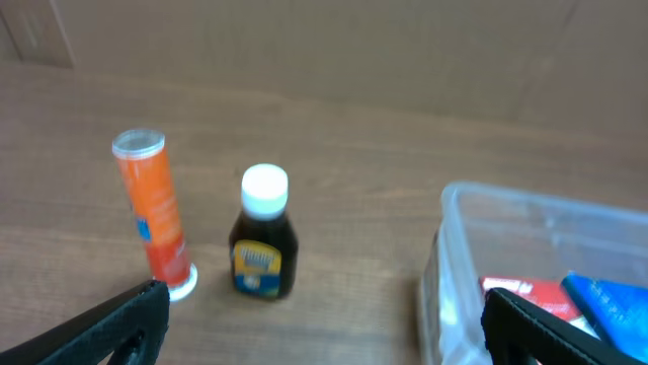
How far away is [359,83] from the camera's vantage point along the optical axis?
0.58 meters

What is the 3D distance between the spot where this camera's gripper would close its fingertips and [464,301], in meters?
0.10

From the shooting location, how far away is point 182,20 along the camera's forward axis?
1.718 feet

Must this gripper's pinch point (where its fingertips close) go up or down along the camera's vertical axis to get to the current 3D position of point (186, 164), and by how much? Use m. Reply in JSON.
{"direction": "up", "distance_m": 0.056}

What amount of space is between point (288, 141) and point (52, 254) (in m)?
0.29

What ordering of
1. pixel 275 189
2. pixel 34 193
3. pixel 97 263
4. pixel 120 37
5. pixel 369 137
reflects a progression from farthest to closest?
pixel 120 37
pixel 369 137
pixel 34 193
pixel 97 263
pixel 275 189

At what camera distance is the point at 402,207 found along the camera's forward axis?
0.39 m

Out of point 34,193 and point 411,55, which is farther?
point 411,55

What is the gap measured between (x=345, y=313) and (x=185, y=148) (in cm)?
29.5

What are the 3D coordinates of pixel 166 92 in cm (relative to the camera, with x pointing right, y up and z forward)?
(-26.5, 15.1, 54.8)

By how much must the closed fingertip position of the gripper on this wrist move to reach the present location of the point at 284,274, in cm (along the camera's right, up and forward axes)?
(-3.0, -3.5, 15.2)

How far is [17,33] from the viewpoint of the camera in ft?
1.80

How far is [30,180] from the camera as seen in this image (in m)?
0.34

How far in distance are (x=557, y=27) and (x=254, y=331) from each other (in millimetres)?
611

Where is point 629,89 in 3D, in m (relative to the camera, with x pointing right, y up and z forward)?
(0.532, 0.163, 0.569)

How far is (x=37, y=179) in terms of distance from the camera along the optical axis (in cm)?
34.6

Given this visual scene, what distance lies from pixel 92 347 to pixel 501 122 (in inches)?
26.97

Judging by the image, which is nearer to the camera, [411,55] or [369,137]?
[369,137]

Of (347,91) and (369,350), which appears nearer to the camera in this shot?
(369,350)

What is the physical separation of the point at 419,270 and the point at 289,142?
9.93 inches

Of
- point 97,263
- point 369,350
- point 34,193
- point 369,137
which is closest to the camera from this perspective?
point 369,350

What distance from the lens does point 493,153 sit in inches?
20.30

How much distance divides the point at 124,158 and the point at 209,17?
430mm

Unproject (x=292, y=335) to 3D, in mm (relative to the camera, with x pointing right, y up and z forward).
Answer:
(-25, -115, 249)

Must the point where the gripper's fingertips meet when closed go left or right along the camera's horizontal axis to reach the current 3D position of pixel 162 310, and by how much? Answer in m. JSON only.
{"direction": "left", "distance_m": 0.045}

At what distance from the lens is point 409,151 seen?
19.31 inches

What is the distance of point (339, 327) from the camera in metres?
0.26
